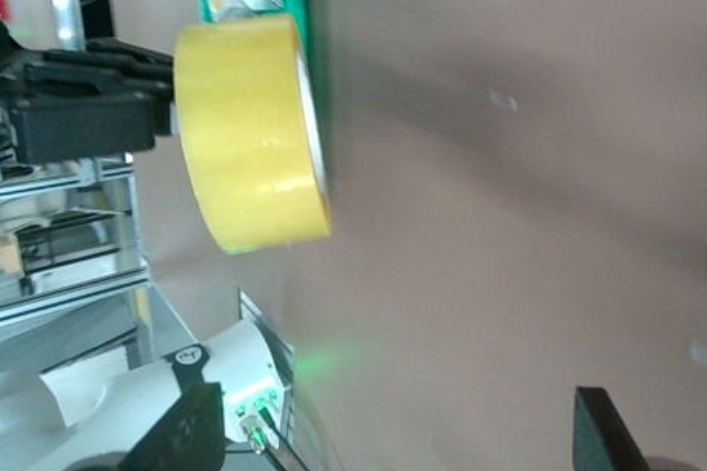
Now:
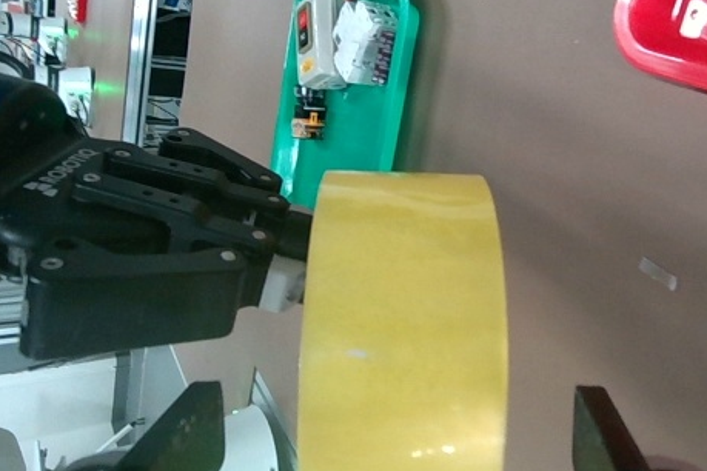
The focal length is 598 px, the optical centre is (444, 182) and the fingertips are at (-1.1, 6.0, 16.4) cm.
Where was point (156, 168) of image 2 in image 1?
[82, 57]
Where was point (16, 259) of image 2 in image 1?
[0, 117]
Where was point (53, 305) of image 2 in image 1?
[32, 127]
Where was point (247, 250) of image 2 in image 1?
[154, 94]
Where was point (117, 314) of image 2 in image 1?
[73, 134]
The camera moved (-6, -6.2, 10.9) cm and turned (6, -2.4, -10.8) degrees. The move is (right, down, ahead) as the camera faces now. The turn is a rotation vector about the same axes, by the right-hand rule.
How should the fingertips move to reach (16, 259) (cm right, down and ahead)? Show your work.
Match in image 1: (0, 117)
Lens distortion: small
Corrected for the turn = (0, 117) rotated by (-6, 2.4, 10.8) degrees = (56, 104)
Shift in y = 104 - 259 = -155 px
Pixels from centre = 104 - 182 = -78 px
Depth = (focal length * move down - pixels from centre * move ahead) / shift = (598 * (-6.2) - (-78) * 10.9) / (-155) = (-3707.6 - (-850.2)) / (-155) = -2857.4 / (-155) = 18.4 cm
Right of the camera ≈ -13.3 cm
Down from the camera ≈ 2.4 cm
From the fingertips = (right, down, depth) - fingertips = (-13.3, 2.4, 18.4) - (-1.1, 6.0, 16.4) = (-12.2, -3.6, 2.0) cm
Between the fingers? no
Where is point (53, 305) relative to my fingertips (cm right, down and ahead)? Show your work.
Match in image 1: (32, 127)
Lens distortion: small
Corrected for the turn = (32, 127) rotated by (-6, 2.4, 10.8) degrees = (83, 119)
Shift in y = 119 - 305 = -186 px
Pixels from centre = 119 - 182 = -63 px
Depth = (focal length * move down - pixels from centre * move ahead) / shift = (598 * (-6.2) - (-63) * 10.9) / (-186) = (-3707.6 - (-686.7)) / (-186) = -3020.9 / (-186) = 16.2 cm
Right of the camera = (x - centre x) * depth / focal length = (53 - 444) * 16.2 / 598 = -10.6 cm
Down from the camera = (y - centre y) * depth / focal length = (305 - 182) * 16.2 / 598 = 3.3 cm
From the fingertips = (right, down, depth) - fingertips = (-10.6, 3.3, 16.2) - (-1.1, 6.0, 16.4) = (-9.5, -2.7, -0.2) cm
Between the fingers? no
